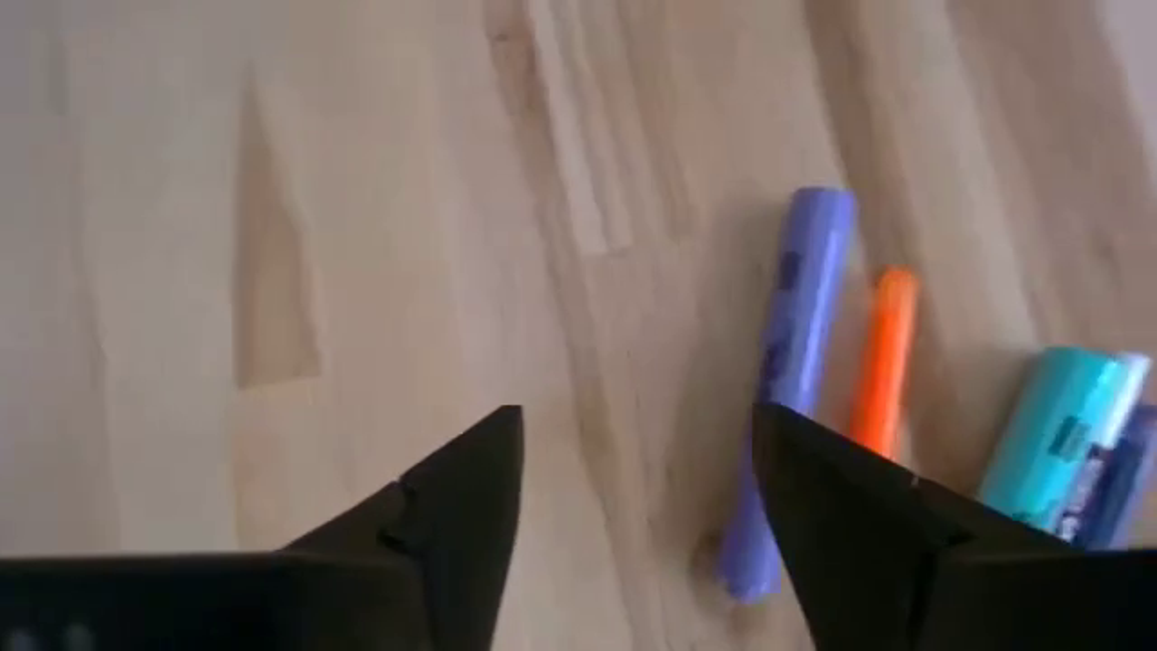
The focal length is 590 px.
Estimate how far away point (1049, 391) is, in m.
0.163
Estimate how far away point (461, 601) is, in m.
0.071
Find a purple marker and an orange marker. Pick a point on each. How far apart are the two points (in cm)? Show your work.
Purple marker: at (780, 369), depth ≈ 17.0 cm
Orange marker: at (879, 362), depth ≈ 17.4 cm
Difference in the image plane ≈ 3.1 cm
Depth difference = 17.4 - 17.0 = 0.4 cm
Straight-line distance = √(difference in the image plane² + depth difference²) = √(3.1² + 0.4²) = 3.1 cm
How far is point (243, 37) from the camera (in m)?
0.215
